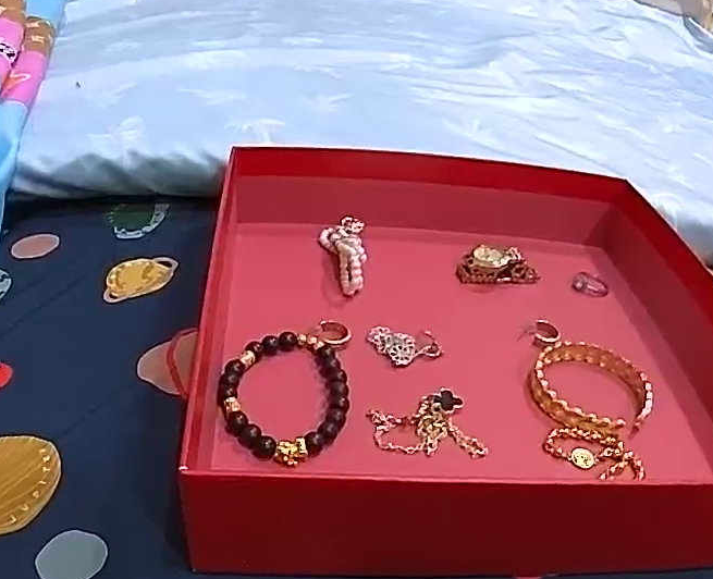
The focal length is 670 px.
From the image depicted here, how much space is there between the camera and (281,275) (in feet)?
1.117

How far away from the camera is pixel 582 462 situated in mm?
253

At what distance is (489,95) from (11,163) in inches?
14.51

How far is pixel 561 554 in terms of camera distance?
0.199m

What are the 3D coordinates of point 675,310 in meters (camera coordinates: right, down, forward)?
(0.171, 0.002, 0.331)

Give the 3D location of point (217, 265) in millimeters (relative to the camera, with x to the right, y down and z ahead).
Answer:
(-55, -10, 263)

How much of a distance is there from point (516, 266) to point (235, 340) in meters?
0.159

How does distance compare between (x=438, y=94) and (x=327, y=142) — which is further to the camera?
(x=438, y=94)

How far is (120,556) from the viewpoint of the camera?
0.636 ft

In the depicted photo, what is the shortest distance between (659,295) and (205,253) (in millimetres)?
251

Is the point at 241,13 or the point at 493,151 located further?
the point at 241,13

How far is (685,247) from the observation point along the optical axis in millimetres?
327

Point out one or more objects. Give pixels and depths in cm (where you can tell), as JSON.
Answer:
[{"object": "pale blue pillow", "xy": [425, 68], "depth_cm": 58.6}, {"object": "gold watch", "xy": [495, 266], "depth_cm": 34.8}, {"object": "gold bangle", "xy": [588, 394]}, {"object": "shallow red box", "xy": [512, 519], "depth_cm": 18.5}, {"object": "dark bead bracelet", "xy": [283, 399]}, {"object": "small ring", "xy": [588, 282]}]

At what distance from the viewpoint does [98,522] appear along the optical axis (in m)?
0.204

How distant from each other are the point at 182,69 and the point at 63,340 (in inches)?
11.99

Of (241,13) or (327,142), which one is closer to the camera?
(327,142)

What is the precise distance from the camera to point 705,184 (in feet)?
1.527

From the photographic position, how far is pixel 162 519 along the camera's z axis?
0.209m
